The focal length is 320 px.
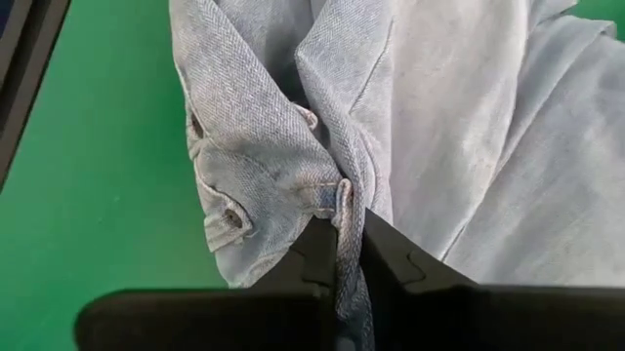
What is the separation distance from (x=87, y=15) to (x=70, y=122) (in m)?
0.061

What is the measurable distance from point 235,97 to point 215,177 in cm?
3.3

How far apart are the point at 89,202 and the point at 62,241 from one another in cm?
2.8

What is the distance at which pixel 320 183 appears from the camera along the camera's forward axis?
9.8cm

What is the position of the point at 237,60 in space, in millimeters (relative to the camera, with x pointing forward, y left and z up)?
(101, 24, 37)

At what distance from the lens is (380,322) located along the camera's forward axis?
0.076 metres

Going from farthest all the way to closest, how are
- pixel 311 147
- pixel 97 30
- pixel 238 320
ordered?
1. pixel 97 30
2. pixel 311 147
3. pixel 238 320

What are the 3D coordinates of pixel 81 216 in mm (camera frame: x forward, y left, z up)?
(191, 140, -25)

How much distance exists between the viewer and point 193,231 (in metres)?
0.213

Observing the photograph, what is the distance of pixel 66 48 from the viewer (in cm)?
17.4

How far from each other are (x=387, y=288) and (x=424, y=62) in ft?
0.494

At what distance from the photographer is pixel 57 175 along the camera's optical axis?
183mm

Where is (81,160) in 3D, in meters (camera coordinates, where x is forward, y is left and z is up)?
(0.186, 0.136, 0.010)

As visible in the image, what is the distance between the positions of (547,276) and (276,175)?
7.57 inches

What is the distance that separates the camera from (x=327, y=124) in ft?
0.341

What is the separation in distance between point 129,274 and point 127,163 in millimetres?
73

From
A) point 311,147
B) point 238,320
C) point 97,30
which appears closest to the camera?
point 238,320

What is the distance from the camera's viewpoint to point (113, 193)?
195mm

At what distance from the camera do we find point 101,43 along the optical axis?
179 mm

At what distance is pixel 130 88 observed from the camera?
187mm

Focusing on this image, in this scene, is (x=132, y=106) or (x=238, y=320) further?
(x=132, y=106)

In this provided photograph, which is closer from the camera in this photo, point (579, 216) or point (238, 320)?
point (238, 320)

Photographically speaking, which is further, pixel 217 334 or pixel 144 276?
pixel 144 276
